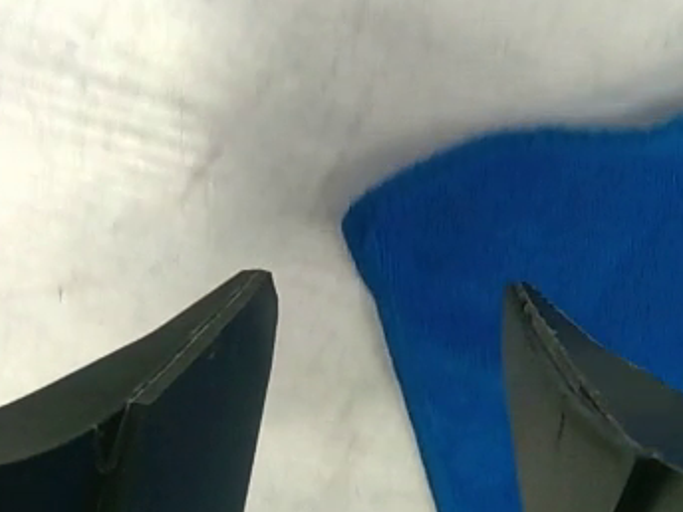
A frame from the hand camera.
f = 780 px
In this image, the depth of point <60, 308> is roughly 19.6 cm.
The estimated depth of point <376, 187> from the camera is 18.3 cm.
Of point <382, 505> and point <149, 241>, the camera is farther from point <382, 505>.
From the viewpoint of this photo, point <241, 344> is 12.9 cm away.
In this image, the depth of point <501, 135> is roughly 17.7 cm.
The picture puts point <227, 68> at a depth of 17.0 cm.
